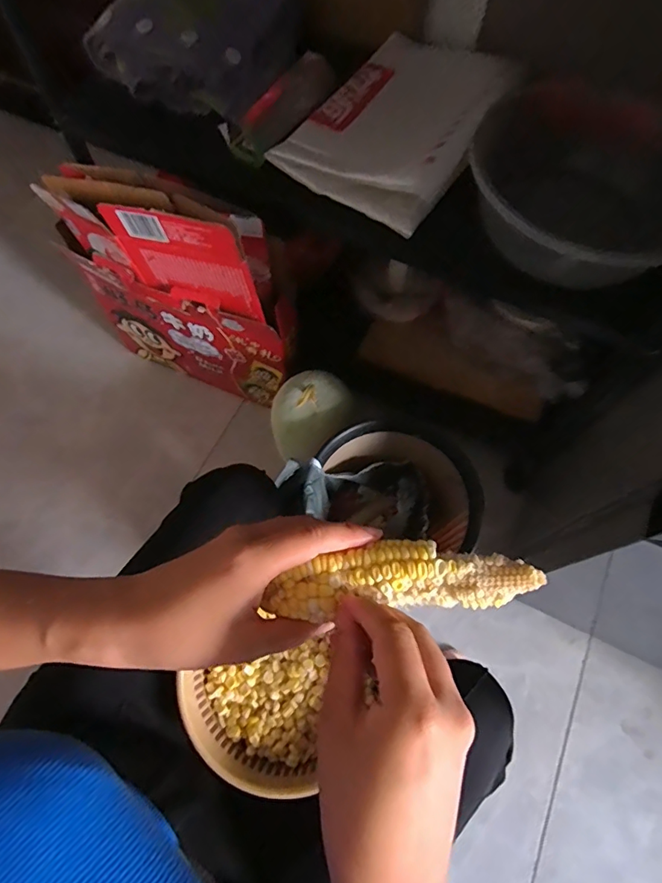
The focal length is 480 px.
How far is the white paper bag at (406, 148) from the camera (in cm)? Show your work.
Edges: (480, 53), (357, 212)
Physical span ≈ 28.0 cm
Apparent span = √((480 − 357)² + (212 − 53)²) = 201 px
Distance = focal length × physical span / apparent span = 480 × 28.0 / 201 = 66.9 cm
